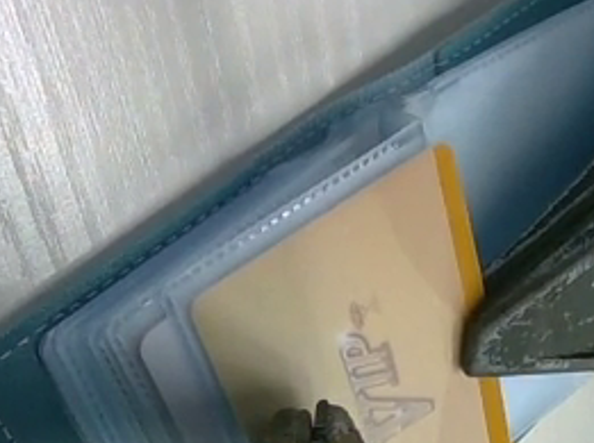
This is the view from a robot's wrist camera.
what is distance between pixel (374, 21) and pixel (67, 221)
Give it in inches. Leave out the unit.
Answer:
2.6
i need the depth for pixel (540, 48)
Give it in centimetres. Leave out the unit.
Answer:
17.3
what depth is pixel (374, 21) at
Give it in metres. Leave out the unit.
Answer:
0.160
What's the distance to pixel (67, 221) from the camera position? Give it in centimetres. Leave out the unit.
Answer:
12.7
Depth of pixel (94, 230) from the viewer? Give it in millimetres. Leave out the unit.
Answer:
130
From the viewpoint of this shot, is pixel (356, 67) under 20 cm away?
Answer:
yes
